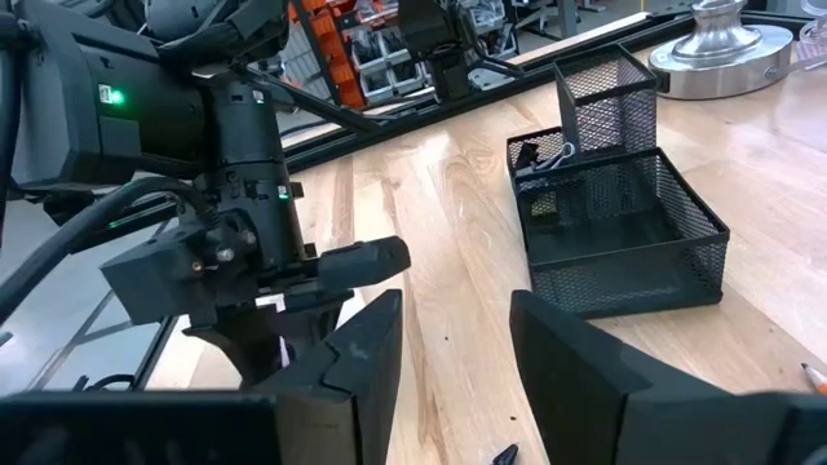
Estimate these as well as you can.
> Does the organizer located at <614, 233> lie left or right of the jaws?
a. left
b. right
b
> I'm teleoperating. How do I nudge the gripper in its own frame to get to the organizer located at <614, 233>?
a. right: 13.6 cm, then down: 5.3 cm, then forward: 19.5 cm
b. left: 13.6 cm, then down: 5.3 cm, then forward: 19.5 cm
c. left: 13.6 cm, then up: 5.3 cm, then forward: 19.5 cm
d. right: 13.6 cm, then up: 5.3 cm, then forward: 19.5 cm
a
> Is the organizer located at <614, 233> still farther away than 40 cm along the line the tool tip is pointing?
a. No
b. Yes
a
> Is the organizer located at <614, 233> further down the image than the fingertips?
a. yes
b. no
b
